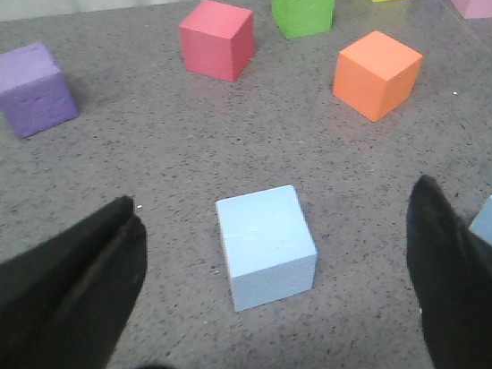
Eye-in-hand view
In reality, the pale blue foam cube at column 271, row 253 is 59 millimeters wide.
